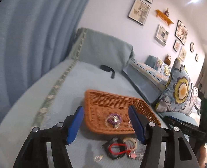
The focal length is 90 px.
Input: Where along the depth axis is the black strap @ (108, 69), counting from the camera? Report lengths in cm. Roughly is fine. Answer in a sentence.
Output: From the look of it, the black strap @ (108, 69) is 107 cm from the camera.
Input: How far into the scene is pixel (150, 14), counting from the camera? Report lengths in cm. Roughly is fine. Tell me briefly.
Output: From the lens, pixel (150, 14) is about 105 cm away.
Input: I'd like to know how much farther pixel (136, 56) is than the orange wicker basket @ (109, 103) from where the camera is. Report lengths in cm. Roughly is fine. Use a full sentence.
Output: The distance from the camera to pixel (136, 56) minus the distance to the orange wicker basket @ (109, 103) comes out to 101 cm.
Input: Checking: how far is the orange wicker basket @ (109, 103) from the black strap @ (108, 69)? Report lengths in cm. Roughly is fine. Answer in a sentence.
Output: Measured in 3D, the distance from the orange wicker basket @ (109, 103) to the black strap @ (108, 69) is 73 cm.
Input: Let me know the depth of pixel (122, 112). Report lengths in cm. Roughly is fine. Tell me briefly.
Output: Measured from the camera, pixel (122, 112) is 36 cm away.
Input: Find the distance between pixel (151, 131) and the camera. Report lengths in cm. Roughly is fine. Tell me briefly.
Output: Looking through the camera, pixel (151, 131) is about 6 cm away.
Input: Compare the depth of pixel (155, 35) and pixel (49, 29). Which is farther? Answer in a sentence.
Output: Of the pair pixel (155, 35) and pixel (49, 29), the one farther out is pixel (155, 35).
